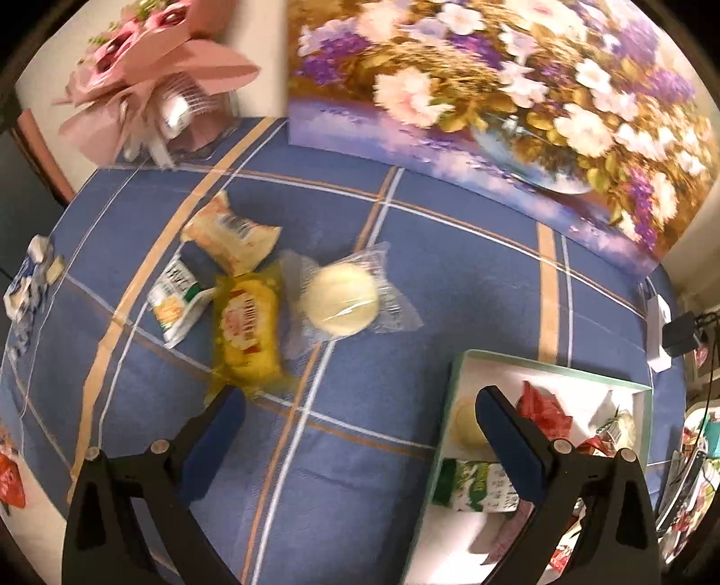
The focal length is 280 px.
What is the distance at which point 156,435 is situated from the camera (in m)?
0.18

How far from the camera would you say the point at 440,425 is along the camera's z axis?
0.20m

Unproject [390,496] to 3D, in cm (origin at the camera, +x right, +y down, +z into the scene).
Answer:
(2.4, 14.5, 17.7)

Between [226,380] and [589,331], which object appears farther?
[589,331]

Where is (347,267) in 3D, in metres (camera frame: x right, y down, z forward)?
(-0.008, -0.031, 0.208)

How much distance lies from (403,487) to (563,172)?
366 millimetres

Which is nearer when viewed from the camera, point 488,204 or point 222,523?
point 222,523

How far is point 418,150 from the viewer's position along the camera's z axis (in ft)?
0.94

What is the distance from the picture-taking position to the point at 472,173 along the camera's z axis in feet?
0.94

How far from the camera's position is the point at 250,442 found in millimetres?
189

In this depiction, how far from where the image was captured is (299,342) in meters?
0.21

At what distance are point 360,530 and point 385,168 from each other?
37.8 centimetres

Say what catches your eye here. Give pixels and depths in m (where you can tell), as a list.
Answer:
- large flower painting (495,90): 0.193 m
- yellow packet (246,331): 0.182 m
- pink bouquet (149,77)
- green-rimmed white tray (459,360): 0.199 m
- green-and-white packet (176,299): 0.205 m
- cream packet (234,236): 0.223 m

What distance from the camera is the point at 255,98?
33.4 centimetres

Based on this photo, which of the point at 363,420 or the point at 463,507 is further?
the point at 363,420

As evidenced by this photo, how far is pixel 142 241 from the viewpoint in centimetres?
26.0

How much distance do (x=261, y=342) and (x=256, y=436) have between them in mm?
80

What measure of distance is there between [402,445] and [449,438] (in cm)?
3.9
